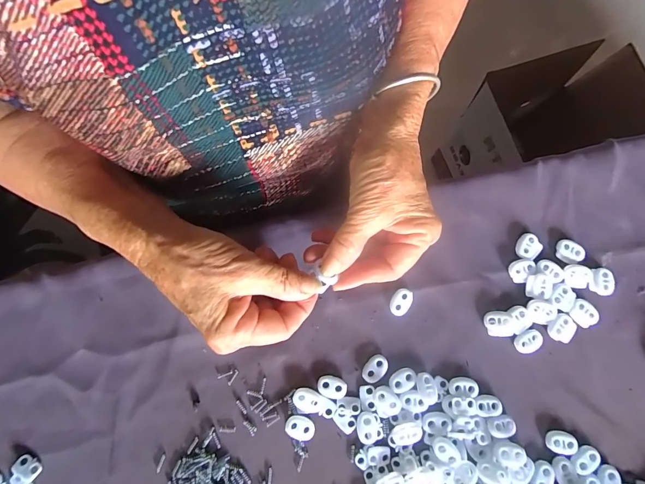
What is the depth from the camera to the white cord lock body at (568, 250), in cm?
29.2
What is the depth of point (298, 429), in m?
0.256
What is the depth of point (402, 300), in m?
0.281
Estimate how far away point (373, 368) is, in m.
0.271
